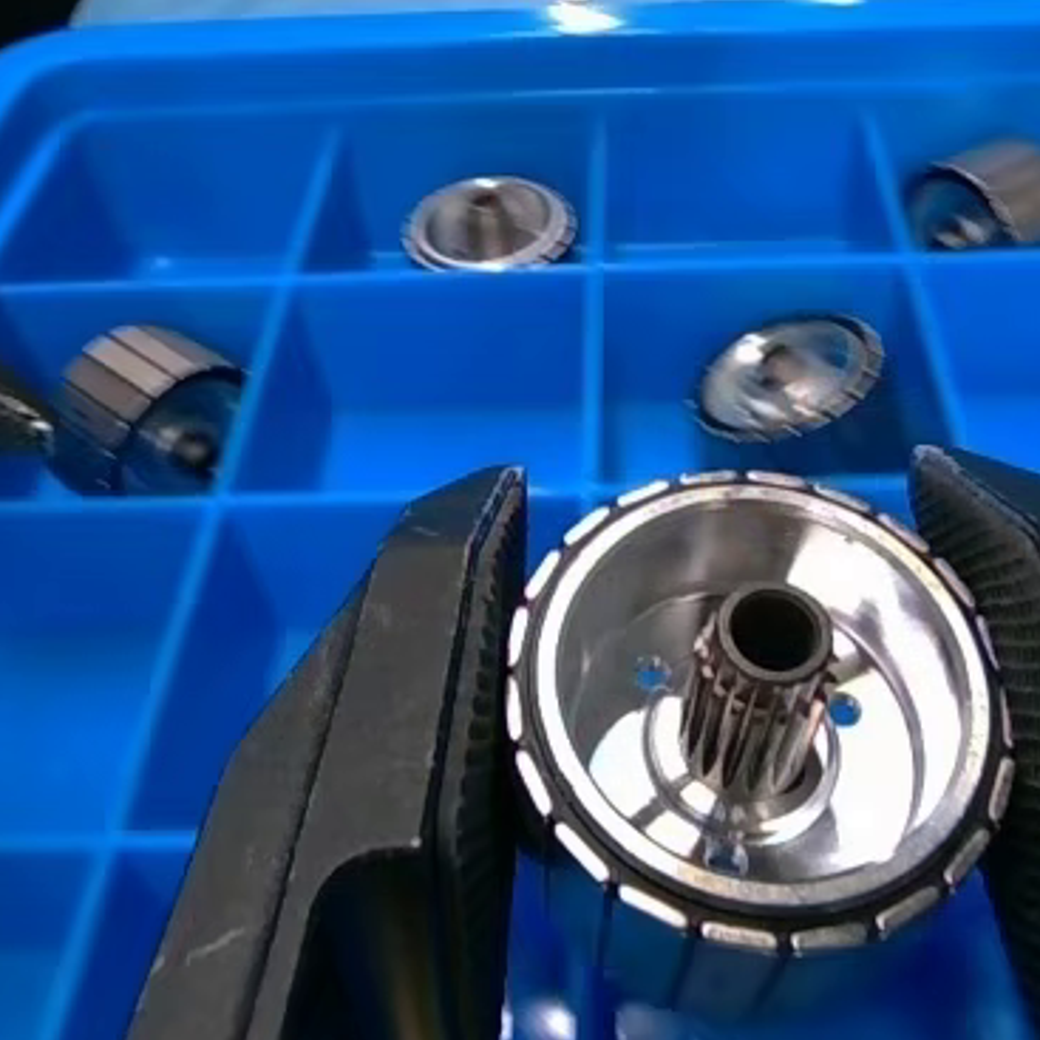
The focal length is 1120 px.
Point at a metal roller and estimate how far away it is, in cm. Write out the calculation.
Position in the image: (758, 715)
Endpoints: (703, 475), (817, 999)
Span in pixels = sqrt((817 - 703)^2 + (999 - 475)^2) = 536 px
Physical span ≈ 3.8 cm
Distance from the camera = focal length * physical span / span in pixels = 1120 * 3.8 / 536 = 7.9 cm
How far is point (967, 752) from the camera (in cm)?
7.6
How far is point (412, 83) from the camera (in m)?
0.21
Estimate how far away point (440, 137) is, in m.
0.21
